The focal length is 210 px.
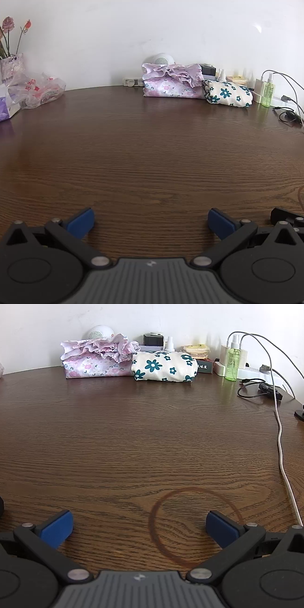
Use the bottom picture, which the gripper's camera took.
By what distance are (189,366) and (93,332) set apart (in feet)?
1.047

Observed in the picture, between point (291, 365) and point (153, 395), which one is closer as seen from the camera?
point (153, 395)

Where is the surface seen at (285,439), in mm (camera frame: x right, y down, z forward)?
(199, -26, 267)

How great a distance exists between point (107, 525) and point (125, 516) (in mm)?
16

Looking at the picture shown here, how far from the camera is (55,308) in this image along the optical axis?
522mm

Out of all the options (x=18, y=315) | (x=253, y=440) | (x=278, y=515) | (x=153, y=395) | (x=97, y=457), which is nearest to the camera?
(x=278, y=515)

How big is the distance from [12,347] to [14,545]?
84.4 cm

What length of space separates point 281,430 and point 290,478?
0.120 metres

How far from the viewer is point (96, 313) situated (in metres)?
0.543

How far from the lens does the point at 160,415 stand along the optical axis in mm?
302

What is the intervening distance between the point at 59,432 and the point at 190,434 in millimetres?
170

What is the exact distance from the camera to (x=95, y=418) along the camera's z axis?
0.290m

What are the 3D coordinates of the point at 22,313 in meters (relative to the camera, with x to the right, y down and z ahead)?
(-0.460, -0.527, 0.517)

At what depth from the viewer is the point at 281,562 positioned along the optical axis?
0.054 metres

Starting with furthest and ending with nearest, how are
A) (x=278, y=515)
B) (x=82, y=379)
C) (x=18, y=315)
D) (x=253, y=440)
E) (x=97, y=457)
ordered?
1. (x=18, y=315)
2. (x=82, y=379)
3. (x=253, y=440)
4. (x=97, y=457)
5. (x=278, y=515)

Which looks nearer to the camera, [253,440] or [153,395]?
[253,440]

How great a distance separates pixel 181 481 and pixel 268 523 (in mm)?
88

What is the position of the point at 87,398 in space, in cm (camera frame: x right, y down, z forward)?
(-11.6, -10.5, 35.6)

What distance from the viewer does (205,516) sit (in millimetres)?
157

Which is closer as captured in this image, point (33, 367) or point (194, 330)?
point (194, 330)

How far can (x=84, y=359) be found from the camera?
449 mm

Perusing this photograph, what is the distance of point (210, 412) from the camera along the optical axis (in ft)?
1.039

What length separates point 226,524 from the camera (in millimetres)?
105
